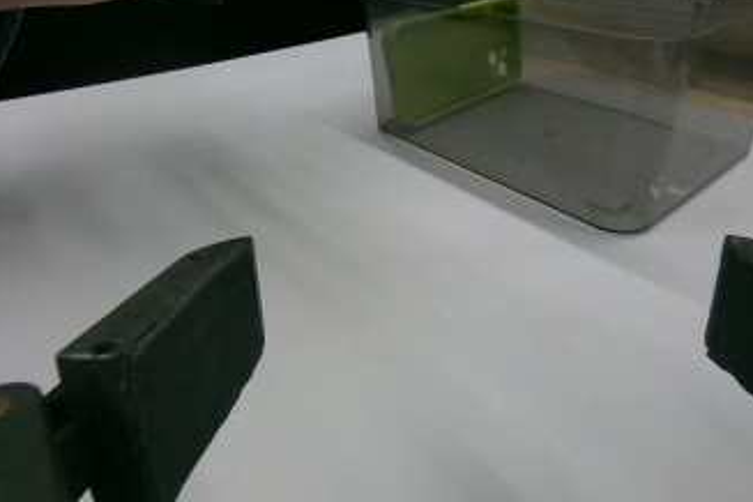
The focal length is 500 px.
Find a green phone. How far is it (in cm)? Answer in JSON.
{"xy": [454, 58], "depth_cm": 29.0}
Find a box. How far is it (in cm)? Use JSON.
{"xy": [579, 81], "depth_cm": 23.3}
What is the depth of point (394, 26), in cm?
32.1
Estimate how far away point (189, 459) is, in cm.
6.6
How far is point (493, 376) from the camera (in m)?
0.184
